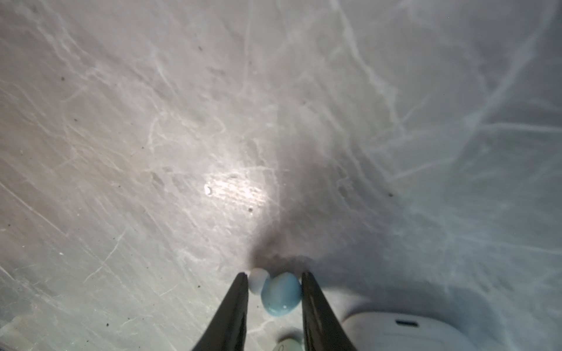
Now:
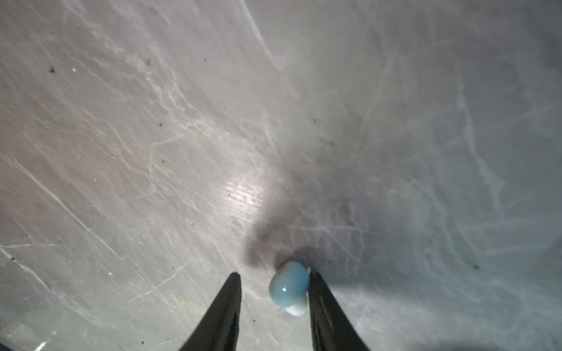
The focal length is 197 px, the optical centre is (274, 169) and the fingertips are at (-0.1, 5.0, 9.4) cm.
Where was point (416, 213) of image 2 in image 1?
[319, 140]
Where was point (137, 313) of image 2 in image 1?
[95, 293]
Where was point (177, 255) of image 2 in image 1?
[114, 224]
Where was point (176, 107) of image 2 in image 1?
[72, 56]
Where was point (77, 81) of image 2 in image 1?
out of view
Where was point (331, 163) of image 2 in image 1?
[226, 96]
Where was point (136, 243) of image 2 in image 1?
[74, 216]
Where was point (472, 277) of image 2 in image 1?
[389, 207]
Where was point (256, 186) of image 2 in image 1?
[165, 133]
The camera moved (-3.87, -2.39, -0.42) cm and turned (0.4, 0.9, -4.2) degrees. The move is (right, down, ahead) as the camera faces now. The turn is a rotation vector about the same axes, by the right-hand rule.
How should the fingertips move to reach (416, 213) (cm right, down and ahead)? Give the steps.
In image 1: (319, 140)
Lens distortion: small
Without the rotation = (319, 140) rotated by (-0.4, -0.9, 4.2) degrees = (318, 145)
Disparity in x = 318 - 416 = -98 px
Pixels from centre = 318 - 274 = 44 px
Depth = (focal length * move right - pixels from centre * move ahead) / disparity = (197 * (-3.87) - 44 * (-0.42)) / (-98) = (-762.39 - (-18.48)) / (-98) = -743.91 / (-98) = 7.6 cm
Right of the camera = (x - centre x) * depth / focal length = (416 - 274) * 7.6 / 197 = 5.5 cm
Down from the camera = (y - centre y) * depth / focal length = (213 - 169) * 7.6 / 197 = 1.7 cm
From the fingertips = (right, down, depth) - fingertips = (5.5, 1.7, 7.6) - (-0.1, 5.0, 9.4) = (5.6, -3.3, -1.8) cm
Between the fingers? no
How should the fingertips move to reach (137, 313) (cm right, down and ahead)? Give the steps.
In image 1: (95, 293)
Lens distortion: small
Without the rotation = (95, 293) rotated by (-0.4, -0.9, 4.2) degrees = (80, 283)
Disparity in x = 80 - 137 = -57 px
Pixels from centre = 80 - 274 = -194 px
Depth = (focal length * move right - pixels from centre * move ahead) / disparity = (197 * (-3.87) - (-194) * (-0.42)) / (-57) = (-762.39 - 81.48) / (-57) = -843.87 / (-57) = 14.8 cm
Right of the camera ~ -10.3 cm
Down from the camera ~ 10.1 cm
From the fingertips = (right, down, depth) - fingertips = (-10.3, 10.1, 14.8) - (-0.1, 5.0, 9.4) = (-10.2, 5.1, 5.4) cm
Between the fingers? no
